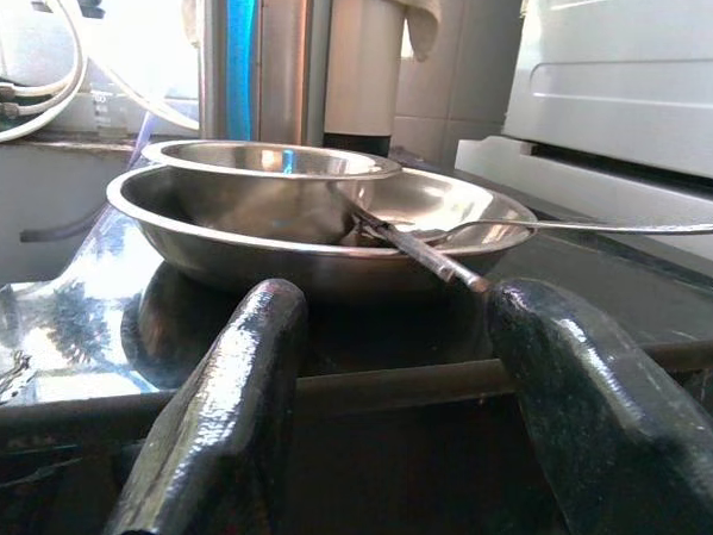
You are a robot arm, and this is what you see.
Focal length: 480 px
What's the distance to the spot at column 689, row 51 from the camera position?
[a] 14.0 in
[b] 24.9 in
[a]
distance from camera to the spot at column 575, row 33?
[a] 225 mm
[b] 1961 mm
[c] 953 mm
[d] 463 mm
[d]
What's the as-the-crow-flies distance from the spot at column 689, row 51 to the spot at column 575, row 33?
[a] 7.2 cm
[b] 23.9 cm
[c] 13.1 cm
[c]
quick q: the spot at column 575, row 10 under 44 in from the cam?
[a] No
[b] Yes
[b]
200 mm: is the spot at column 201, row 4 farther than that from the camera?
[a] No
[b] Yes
[b]
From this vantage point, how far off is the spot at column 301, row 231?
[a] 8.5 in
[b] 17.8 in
[a]
